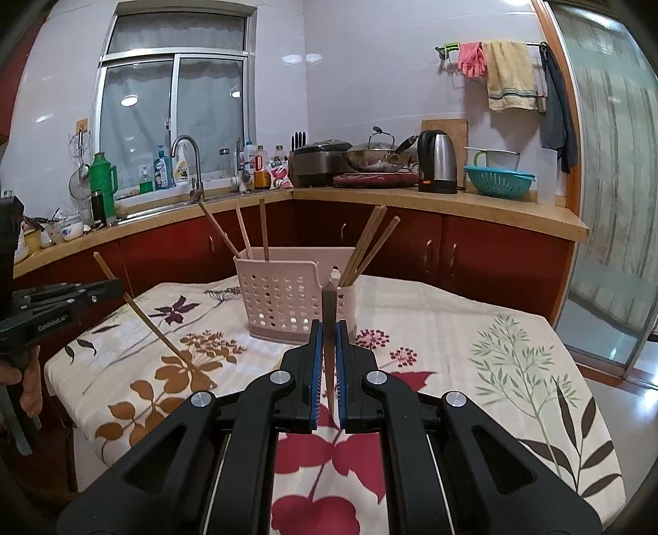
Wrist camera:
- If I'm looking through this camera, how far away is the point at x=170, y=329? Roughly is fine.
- About 433 mm from the camera.
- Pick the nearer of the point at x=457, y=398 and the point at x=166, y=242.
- The point at x=457, y=398 is closer.
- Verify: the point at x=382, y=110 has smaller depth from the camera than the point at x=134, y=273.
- no
